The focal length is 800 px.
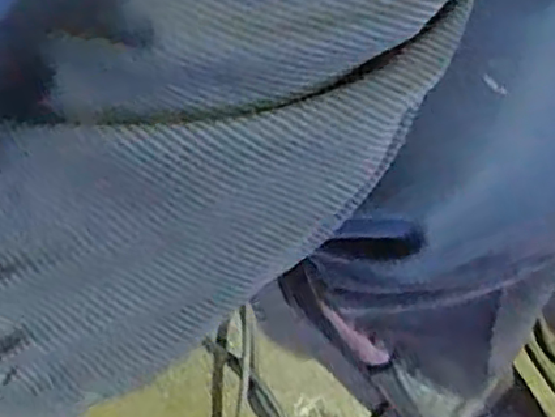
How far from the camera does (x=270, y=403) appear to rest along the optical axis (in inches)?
26.39

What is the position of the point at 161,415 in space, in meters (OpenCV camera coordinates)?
(-0.096, 0.173, 0.686)

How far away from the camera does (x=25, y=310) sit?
25.6 centimetres

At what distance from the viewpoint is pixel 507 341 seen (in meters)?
0.456

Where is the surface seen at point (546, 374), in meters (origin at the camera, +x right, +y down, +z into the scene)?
(0.234, 0.144, 0.678)

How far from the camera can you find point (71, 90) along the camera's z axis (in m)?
0.239

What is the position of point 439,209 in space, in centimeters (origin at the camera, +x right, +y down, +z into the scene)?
(5.2, 0.0, 25.1)

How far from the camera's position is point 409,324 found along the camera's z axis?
1.718 feet

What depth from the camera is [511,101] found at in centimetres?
24.2

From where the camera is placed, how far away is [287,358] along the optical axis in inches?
27.49

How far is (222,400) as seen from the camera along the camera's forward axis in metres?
0.683

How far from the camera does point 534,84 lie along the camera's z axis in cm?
24.4
